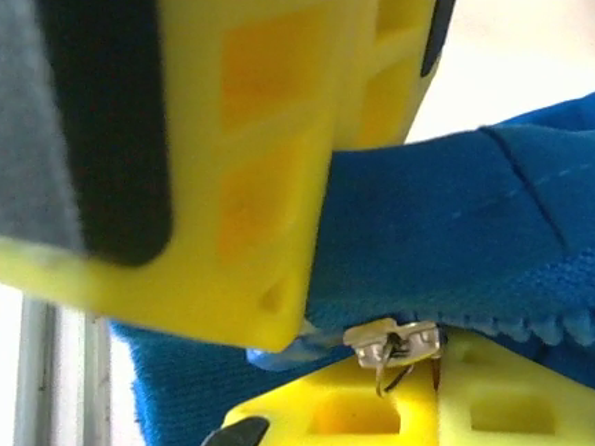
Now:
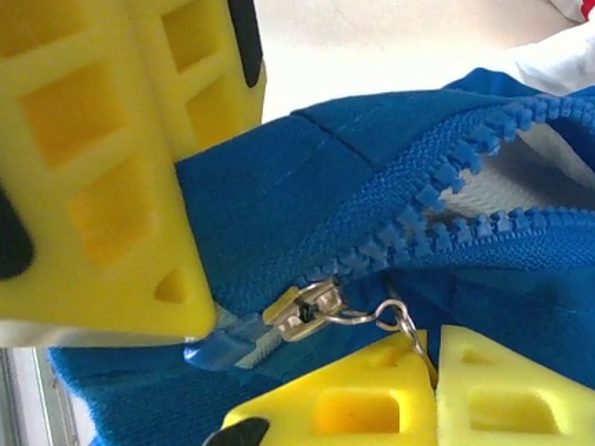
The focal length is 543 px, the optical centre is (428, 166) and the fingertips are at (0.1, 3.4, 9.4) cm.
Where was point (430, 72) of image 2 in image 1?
[545, 86]
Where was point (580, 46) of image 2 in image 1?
out of view
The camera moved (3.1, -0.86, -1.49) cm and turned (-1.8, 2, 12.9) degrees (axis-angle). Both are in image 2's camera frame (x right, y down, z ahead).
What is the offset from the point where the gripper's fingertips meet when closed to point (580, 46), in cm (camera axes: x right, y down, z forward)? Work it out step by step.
In image 1: out of view, so can't triangulate
Estimated depth: about 24.3 cm
Right of the camera = (x - centre x) * depth / focal length = (580 - 428) * 24.3 / 543 = 6.8 cm
Down from the camera = (y - centre y) * depth / focal length = (46 - 166) * 24.3 / 543 = -5.4 cm
From the fingertips = (right, down, depth) - fingertips = (6.8, -5.4, 24.3) - (0.1, 3.4, 9.4) = (6.7, -8.8, 14.9) cm
Between the fingers? no
